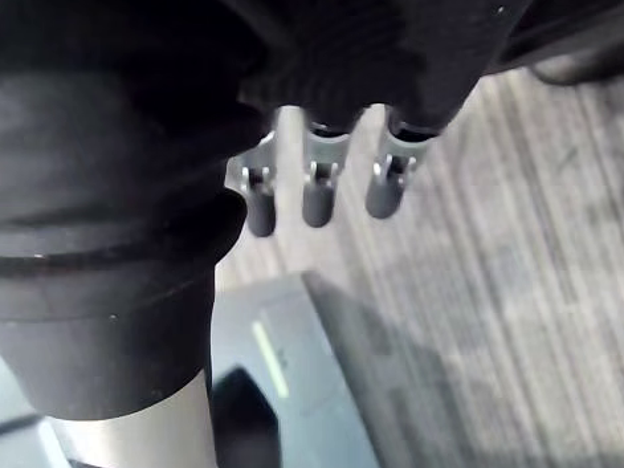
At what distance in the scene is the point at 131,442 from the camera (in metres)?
0.069

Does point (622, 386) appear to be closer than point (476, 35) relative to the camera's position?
No

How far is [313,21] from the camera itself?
63 millimetres

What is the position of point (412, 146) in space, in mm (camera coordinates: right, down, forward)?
(32, -27, 129)

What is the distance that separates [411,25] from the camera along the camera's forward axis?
0.223 feet

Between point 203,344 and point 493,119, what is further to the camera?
point 493,119

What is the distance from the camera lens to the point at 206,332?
73 millimetres

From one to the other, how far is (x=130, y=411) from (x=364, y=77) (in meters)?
0.074

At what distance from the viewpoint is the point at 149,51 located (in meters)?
0.044

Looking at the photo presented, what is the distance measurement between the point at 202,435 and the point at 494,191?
52.6cm

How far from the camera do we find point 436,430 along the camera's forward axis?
60.3 centimetres

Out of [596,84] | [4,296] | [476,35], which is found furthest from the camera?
[596,84]

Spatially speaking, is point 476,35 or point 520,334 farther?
point 520,334

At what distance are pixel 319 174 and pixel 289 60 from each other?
96 millimetres

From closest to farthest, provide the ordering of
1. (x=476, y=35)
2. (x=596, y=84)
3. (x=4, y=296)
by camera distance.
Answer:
(x=4, y=296)
(x=476, y=35)
(x=596, y=84)

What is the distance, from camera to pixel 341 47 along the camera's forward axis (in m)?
0.071

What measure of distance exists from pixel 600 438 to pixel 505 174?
1.215 ft

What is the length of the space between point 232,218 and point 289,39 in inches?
1.14

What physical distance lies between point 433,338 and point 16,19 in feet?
2.016

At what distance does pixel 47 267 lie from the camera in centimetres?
5.1

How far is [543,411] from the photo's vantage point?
0.535m

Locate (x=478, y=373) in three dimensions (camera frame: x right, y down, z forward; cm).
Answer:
(24.1, 20.1, 56.6)

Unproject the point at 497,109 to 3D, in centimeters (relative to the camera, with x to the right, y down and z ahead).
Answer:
(22.6, -15.0, 50.3)
